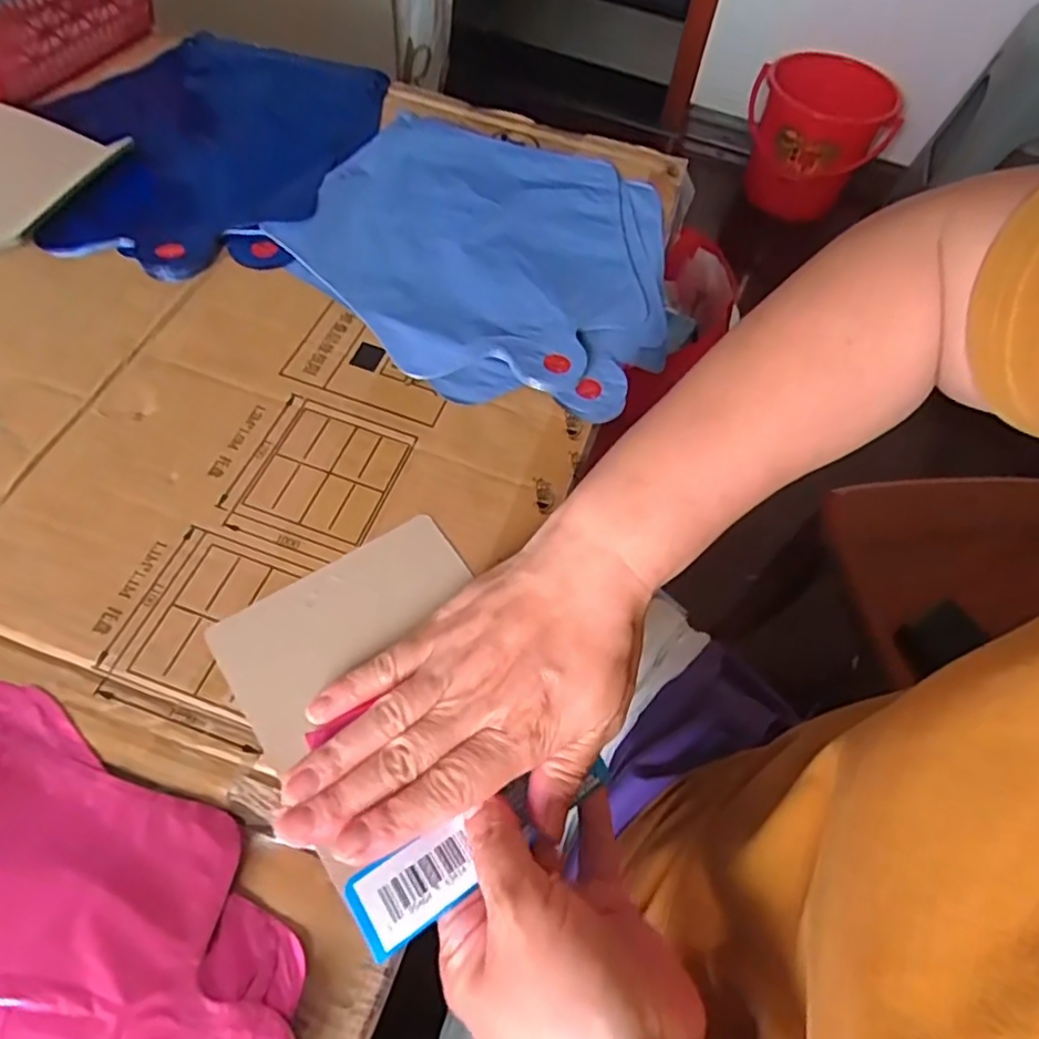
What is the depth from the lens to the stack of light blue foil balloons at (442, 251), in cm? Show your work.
Opposite edges: (263, 227), (667, 325)
True size across the line of sight ≈ 27.0 cm
Size in the image = √((667 - 263)² + (325 - 227)²) = 416 px
Focal length ≈ 680 px
Depth = focal length · true size / size in the image = 680 · 27.0 / 416 = 44.1 cm
